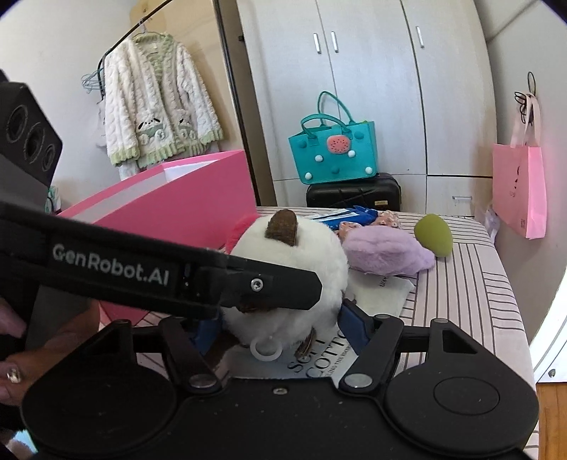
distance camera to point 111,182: 141.3cm
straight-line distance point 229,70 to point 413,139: 77.3cm
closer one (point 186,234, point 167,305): Point 167,305
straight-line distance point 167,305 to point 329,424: 5.2cm
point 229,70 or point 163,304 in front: Point 163,304
